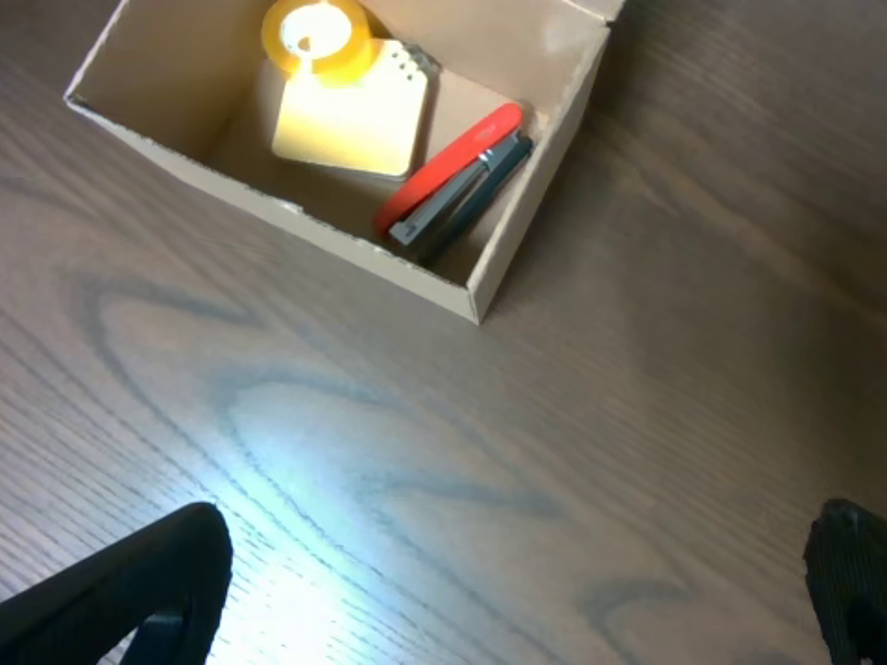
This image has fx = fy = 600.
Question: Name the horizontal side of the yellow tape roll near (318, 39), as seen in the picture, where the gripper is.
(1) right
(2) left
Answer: (1)

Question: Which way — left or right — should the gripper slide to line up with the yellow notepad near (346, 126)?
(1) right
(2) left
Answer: (2)

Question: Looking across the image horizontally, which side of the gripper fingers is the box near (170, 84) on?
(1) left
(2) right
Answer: (1)

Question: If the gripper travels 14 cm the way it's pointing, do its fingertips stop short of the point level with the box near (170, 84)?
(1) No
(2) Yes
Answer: (2)

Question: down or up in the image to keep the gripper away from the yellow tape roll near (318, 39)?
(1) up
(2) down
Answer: (2)

